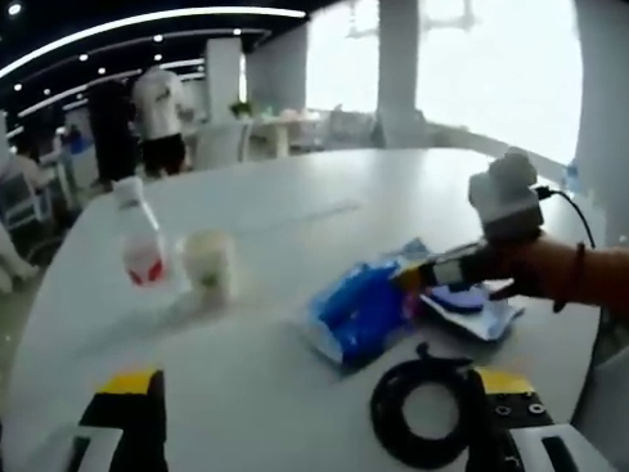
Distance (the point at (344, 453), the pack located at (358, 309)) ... 15.0 cm
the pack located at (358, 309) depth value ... 28.1 cm
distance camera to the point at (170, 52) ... 425.6 cm
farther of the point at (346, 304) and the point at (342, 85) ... the point at (342, 85)
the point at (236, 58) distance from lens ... 468.2 cm
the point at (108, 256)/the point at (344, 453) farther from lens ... the point at (108, 256)
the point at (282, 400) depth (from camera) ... 21.2 cm
